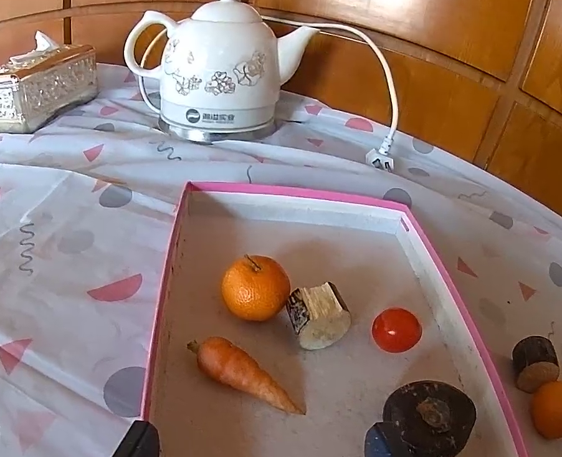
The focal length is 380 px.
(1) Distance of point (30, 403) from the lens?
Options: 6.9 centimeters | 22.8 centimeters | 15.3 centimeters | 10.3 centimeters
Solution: 15.3 centimeters
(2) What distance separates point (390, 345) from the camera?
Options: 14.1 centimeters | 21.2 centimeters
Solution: 21.2 centimeters
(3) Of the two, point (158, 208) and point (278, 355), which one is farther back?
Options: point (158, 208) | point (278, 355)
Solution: point (158, 208)
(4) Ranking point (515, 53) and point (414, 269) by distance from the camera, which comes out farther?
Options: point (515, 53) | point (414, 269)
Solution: point (515, 53)
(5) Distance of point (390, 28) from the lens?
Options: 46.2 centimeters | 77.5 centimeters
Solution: 46.2 centimeters
